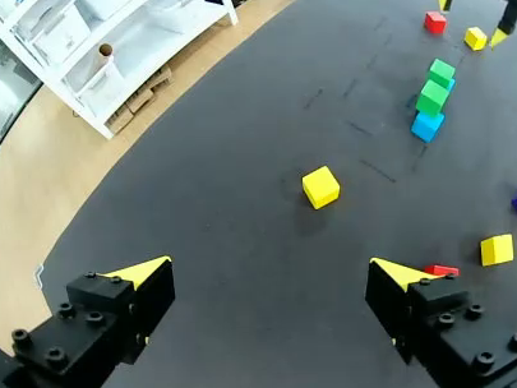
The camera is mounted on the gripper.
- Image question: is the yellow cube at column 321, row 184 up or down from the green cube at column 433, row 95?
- Down.
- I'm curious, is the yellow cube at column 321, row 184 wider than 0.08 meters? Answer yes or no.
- No.
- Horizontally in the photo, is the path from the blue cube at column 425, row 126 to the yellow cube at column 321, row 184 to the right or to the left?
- Left.
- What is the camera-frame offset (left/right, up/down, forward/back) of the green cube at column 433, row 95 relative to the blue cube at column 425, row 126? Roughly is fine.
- Right: 0.00 meters, up: 0.04 meters, back: 0.02 meters.
